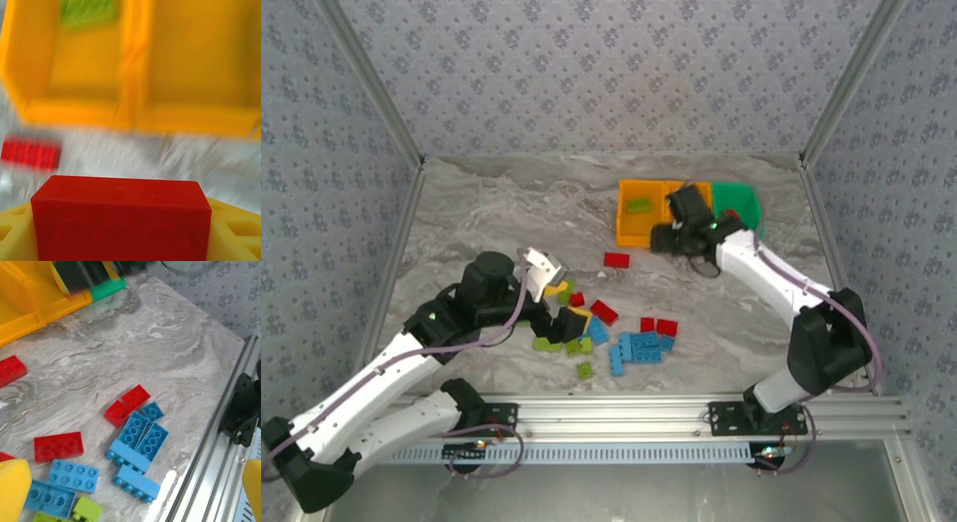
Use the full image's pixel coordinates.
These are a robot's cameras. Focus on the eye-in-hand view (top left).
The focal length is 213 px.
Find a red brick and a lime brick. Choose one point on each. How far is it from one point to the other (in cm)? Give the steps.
Red brick: at (120, 217), depth: about 6.5 cm
Lime brick: at (87, 11), depth: about 23.6 cm
Gap in the image plane: about 16.4 cm
Depth gap = 23.6 - 6.5 = 17.1 cm
Distance = sqrt(gap in the image plane^2 + depth gap^2) = sqrt(16.4^2 + 17.1^2) = 23.7 cm
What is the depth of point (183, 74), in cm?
23.2
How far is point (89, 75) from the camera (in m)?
0.25
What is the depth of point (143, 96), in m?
0.18
